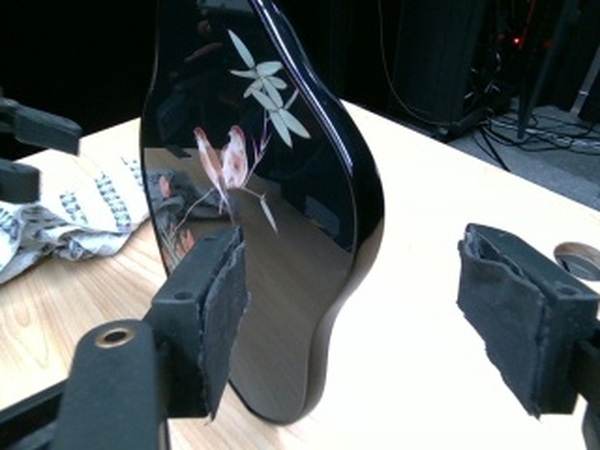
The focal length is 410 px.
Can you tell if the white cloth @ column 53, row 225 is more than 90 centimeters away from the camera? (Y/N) N.
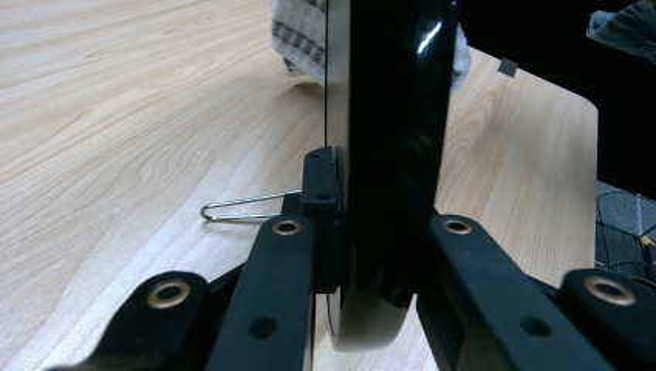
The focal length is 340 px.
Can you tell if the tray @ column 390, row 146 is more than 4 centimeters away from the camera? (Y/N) Y.
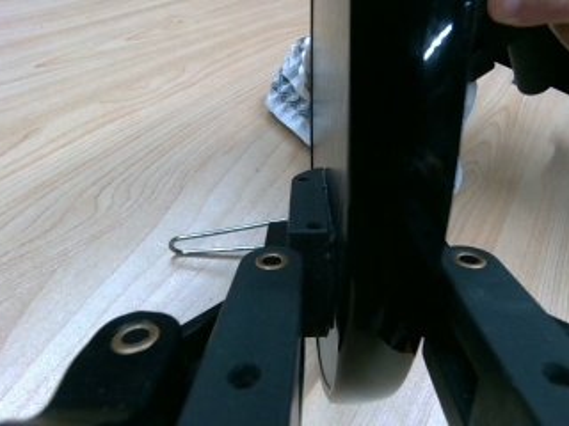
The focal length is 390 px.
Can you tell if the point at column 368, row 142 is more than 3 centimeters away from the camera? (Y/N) Y.
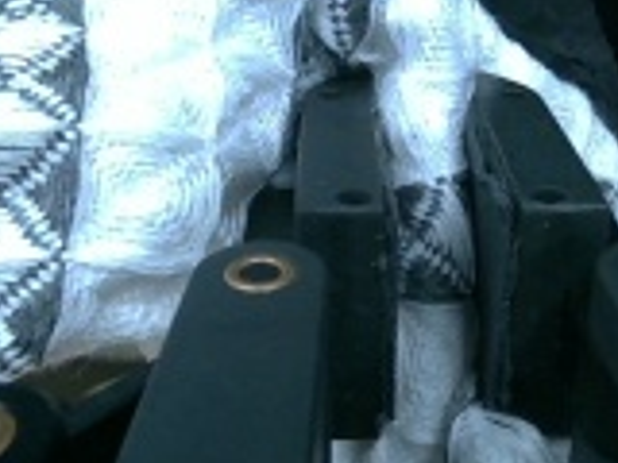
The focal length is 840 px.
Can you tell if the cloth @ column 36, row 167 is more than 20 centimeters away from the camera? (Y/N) N.
